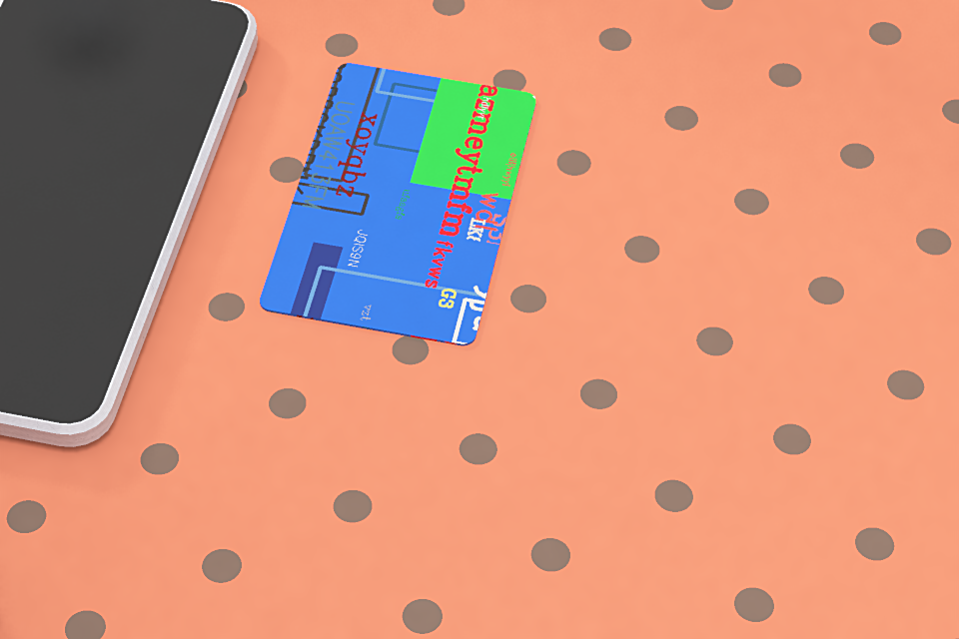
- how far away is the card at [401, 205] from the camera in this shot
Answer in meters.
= 0.572
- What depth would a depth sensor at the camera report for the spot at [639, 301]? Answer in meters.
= 0.556
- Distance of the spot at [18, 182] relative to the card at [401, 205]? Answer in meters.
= 0.096
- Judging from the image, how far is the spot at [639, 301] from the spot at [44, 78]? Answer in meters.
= 0.166
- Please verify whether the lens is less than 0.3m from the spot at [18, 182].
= No
